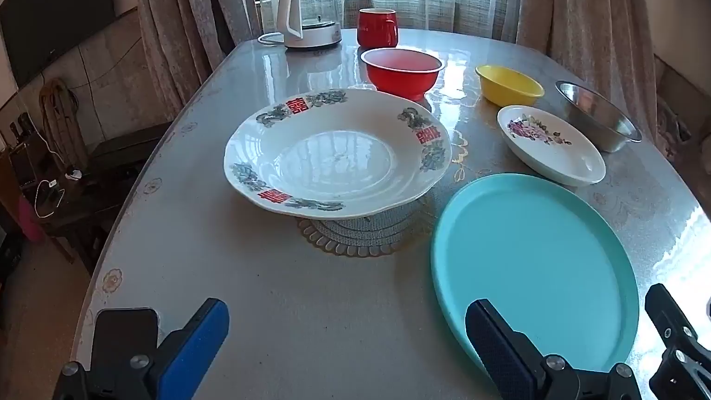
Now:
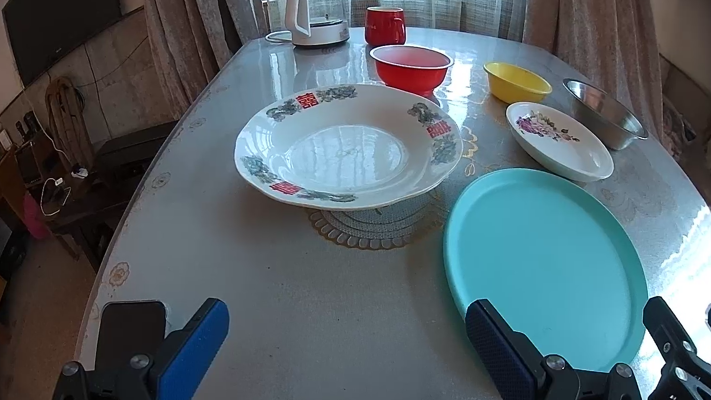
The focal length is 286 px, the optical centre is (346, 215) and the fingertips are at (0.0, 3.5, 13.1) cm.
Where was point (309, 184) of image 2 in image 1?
[298, 192]
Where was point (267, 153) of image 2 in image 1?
[257, 161]
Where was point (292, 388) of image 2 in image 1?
[284, 394]
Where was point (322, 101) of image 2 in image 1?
[312, 106]
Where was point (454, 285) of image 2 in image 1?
[441, 292]
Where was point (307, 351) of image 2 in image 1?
[297, 357]
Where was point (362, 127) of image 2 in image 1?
[352, 132]
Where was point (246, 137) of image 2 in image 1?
[236, 144]
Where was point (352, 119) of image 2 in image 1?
[342, 124]
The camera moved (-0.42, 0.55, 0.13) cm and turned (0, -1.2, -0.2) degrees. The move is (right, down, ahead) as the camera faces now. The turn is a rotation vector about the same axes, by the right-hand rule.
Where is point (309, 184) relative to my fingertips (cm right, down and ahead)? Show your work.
In image 1: (298, 192)
Lens distortion: small
With the camera's turn undone = (298, 192) rotated by (0, 1.2, 0.2) degrees = (304, 192)
Shift in y = 192 − 184 = 8 px, too small to triangulate
Depth by eye ≈ 22.7 cm
Right of the camera = (x − centre x) × depth ÷ focal length = (309 − 346) × 22.7 ÷ 286 = -2.9 cm
Down from the camera = (y − centre y) × depth ÷ focal length = (184 − 215) × 22.7 ÷ 286 = -2.5 cm
From the fingertips = (right, down, depth) − fingertips = (-2.9, -2.5, 22.7) − (0.0, 3.5, 13.1) = (-2.9, -6.0, 9.6) cm
Between the fingers? no
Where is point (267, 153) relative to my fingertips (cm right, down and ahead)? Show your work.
In image 1: (257, 161)
Lens distortion: small
With the camera's turn undone = (257, 161) rotated by (0, 1.2, 0.2) degrees = (264, 161)
Shift in y = 161 − 153 = 8 px, too small to triangulate
Depth by eye ≈ 24.4 cm
Right of the camera ≈ -7.0 cm
Down from the camera ≈ -5.6 cm
From the fingertips = (right, down, depth) − fingertips = (-7.0, -5.6, 24.4) − (0.0, 3.5, 13.1) = (-7.0, -9.1, 11.3) cm
Between the fingers? no
